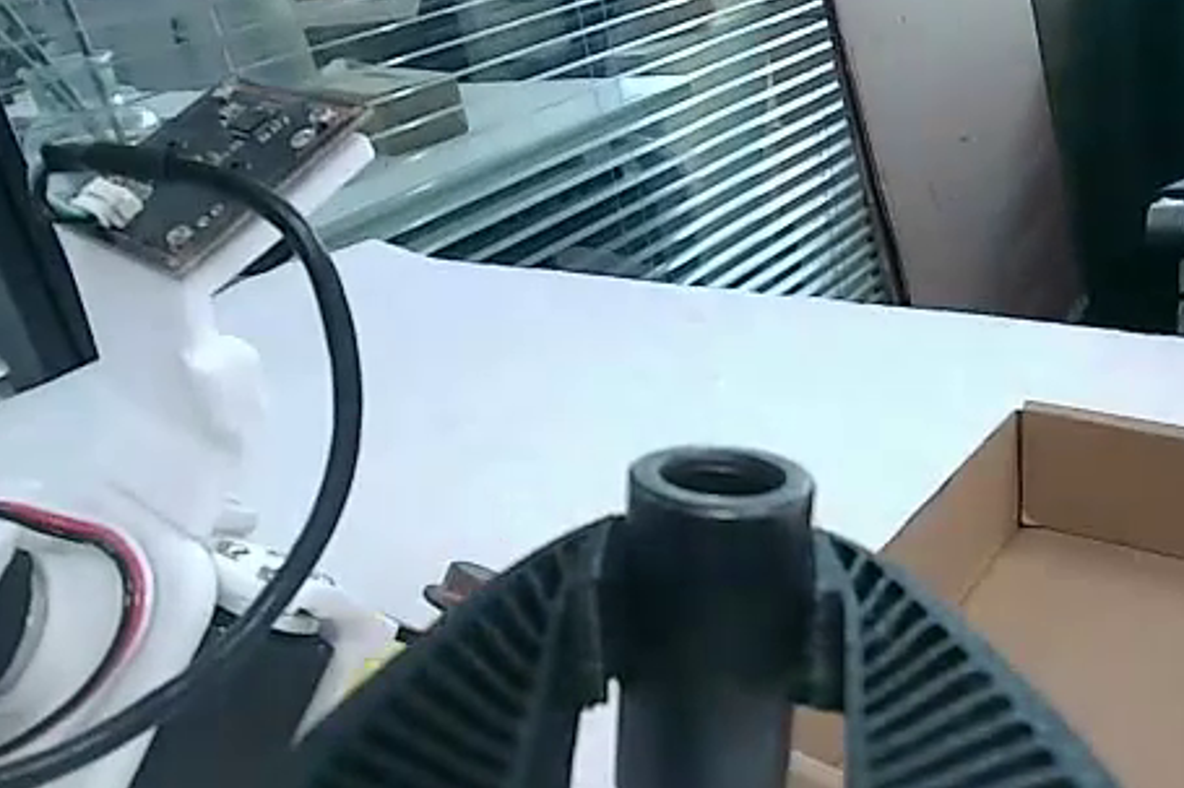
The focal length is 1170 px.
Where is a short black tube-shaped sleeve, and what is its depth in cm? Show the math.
Pixel: (719, 729)
Edges: (621, 637), (811, 644)
Apparent size = sqrt((811 - 621)**2 + (644 - 637)**2) = 190 px
Physical size ~ 2.0 cm
Depth = focal length * physical size / apparent size = 1170 * 2.0 / 190 = 12.3 cm
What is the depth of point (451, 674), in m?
0.10
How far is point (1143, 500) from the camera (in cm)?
32.7
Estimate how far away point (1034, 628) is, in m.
0.30
